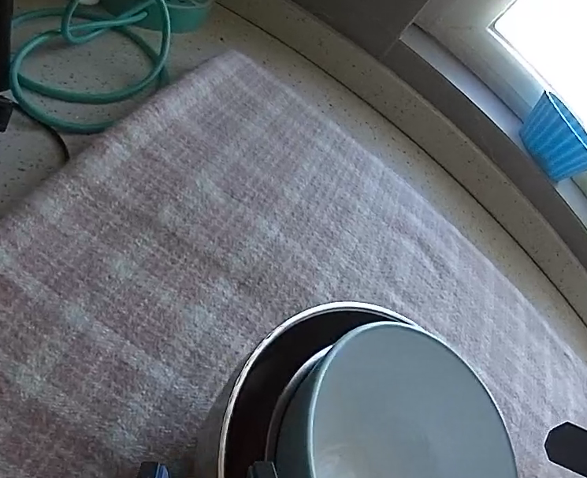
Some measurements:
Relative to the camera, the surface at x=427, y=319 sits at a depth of 31.8 cm.
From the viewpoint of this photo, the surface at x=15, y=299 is 18.4 cm away.
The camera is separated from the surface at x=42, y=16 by 34.7 cm.
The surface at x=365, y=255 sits 31.7 cm from the camera.
